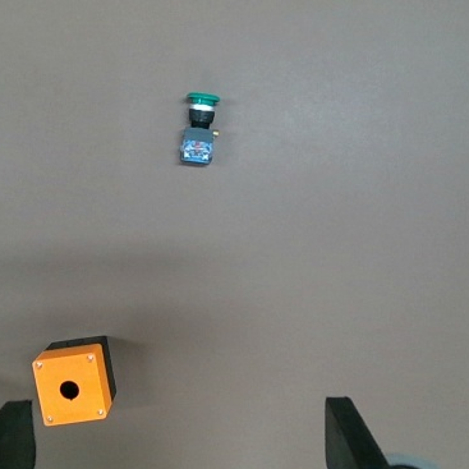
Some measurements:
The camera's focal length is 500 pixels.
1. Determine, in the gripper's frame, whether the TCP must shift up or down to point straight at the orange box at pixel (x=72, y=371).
down
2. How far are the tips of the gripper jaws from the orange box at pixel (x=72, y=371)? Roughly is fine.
about 0.43 m
